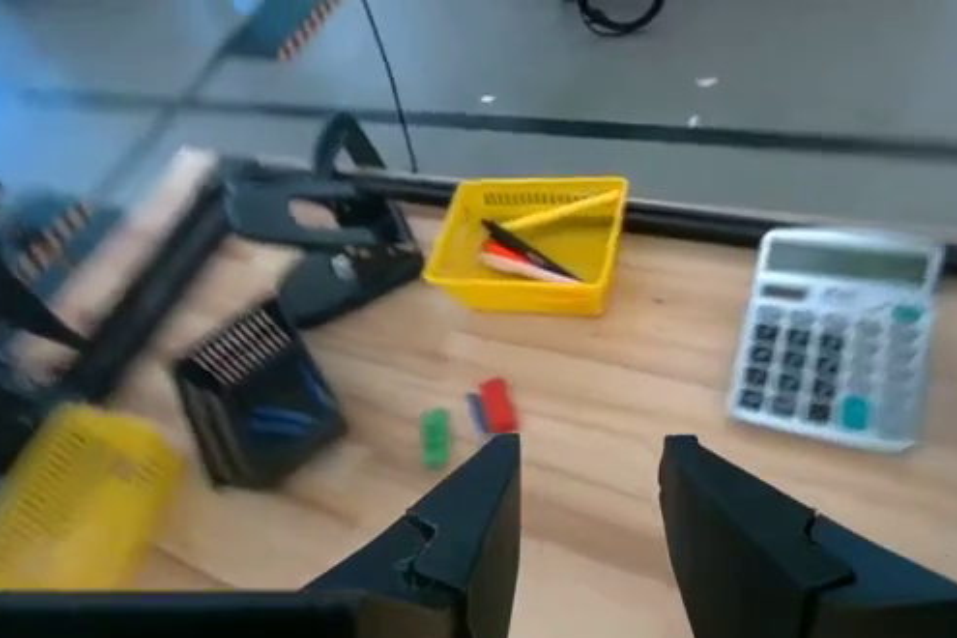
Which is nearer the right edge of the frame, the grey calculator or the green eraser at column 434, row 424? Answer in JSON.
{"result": "the grey calculator"}
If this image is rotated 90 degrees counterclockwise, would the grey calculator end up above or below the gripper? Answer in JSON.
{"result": "above"}
